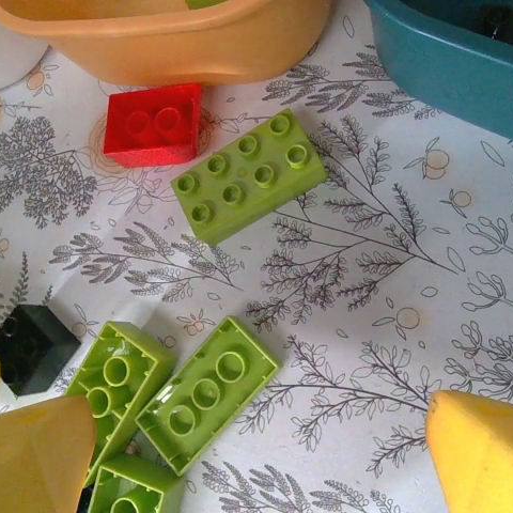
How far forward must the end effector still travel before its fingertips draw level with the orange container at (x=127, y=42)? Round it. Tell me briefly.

About 12 cm along the axis.

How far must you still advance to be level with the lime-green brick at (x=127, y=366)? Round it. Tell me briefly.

The lime-green brick at (x=127, y=366): 7 cm.

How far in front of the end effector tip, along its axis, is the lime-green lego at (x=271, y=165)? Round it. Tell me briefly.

Approx. 11 cm.

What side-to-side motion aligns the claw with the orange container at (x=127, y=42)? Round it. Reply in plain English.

5 cm to the left to line up with the orange container at (x=127, y=42).

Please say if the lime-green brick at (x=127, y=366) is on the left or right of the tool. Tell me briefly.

The answer is left.

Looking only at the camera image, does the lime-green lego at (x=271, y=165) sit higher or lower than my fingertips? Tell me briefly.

The lime-green lego at (x=271, y=165) is higher in the camera image.

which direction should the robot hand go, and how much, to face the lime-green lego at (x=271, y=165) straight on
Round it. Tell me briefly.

Correction is 1 cm to the right and 3 cm up.

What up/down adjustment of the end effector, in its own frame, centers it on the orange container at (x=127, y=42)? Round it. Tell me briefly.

Move the gripper 8 cm up.

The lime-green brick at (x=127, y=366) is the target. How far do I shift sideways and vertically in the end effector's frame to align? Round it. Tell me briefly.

It's 6 cm to the left and 5 cm down.

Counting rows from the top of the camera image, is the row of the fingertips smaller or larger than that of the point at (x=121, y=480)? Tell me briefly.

The row number is smaller for the fingertips.

